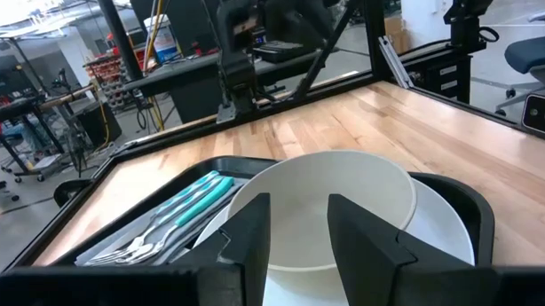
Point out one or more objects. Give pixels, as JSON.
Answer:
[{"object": "bowl", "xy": [324, 206]}]

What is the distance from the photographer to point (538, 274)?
0.04 metres

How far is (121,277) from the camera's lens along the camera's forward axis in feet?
0.11

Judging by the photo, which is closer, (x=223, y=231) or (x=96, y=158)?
(x=223, y=231)

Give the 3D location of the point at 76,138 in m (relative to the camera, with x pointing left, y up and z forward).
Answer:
(2.344, 0.170, 3.420)

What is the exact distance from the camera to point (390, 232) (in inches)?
2.88

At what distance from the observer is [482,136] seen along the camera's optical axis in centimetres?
39.5

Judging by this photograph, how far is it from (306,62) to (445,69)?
412 mm

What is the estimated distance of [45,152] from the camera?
3560 mm

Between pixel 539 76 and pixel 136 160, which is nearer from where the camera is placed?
pixel 136 160

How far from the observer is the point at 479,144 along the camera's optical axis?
14.96 inches

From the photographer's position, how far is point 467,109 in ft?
1.55

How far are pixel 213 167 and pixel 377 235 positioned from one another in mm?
486

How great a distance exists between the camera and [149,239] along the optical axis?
15.32 inches

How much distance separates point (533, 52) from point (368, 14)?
177.4cm

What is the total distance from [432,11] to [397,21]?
40.1cm

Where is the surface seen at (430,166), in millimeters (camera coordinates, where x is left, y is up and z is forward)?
(-204, -17, 369)

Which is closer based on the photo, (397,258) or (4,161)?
(397,258)
